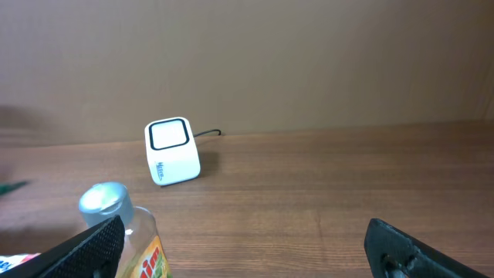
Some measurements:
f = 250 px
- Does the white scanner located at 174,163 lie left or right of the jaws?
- Left!
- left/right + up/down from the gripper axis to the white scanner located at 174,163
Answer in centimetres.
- The gripper should go 12.9cm to the left and 15.6cm down.
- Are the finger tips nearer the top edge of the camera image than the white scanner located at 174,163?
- No.
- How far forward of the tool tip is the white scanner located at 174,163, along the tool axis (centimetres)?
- About 31.8cm, forward only.
